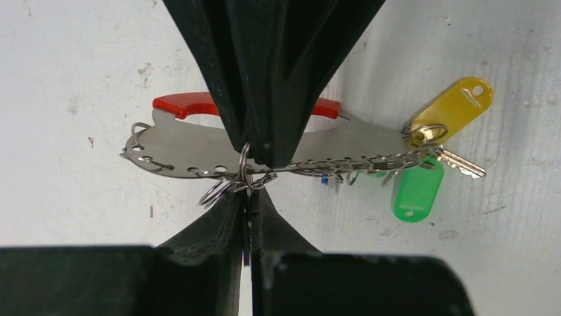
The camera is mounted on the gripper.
<question>If the robot kept only the right half of the image, would the green tag at (416, 191) still be visible?</question>
<answer>yes</answer>
<question>Suppose the right side of the image were blacked out. Would the yellow tag at (451, 107) be hidden?</question>
<answer>yes</answer>
